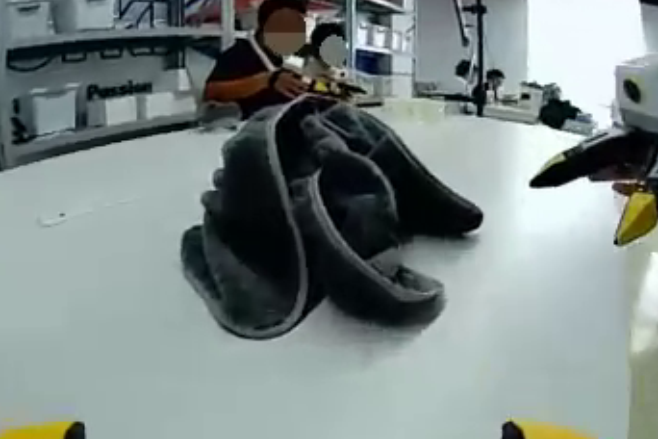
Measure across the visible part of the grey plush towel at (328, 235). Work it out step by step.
True size ≈ 19.9 cm
Opposite edges: (215, 182), (440, 289)
Size in pixels = √((440 - 215)² + (289 - 182)²) = 249 px
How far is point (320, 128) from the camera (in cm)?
36.7
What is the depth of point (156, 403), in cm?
19.6
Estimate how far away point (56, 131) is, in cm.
208.5
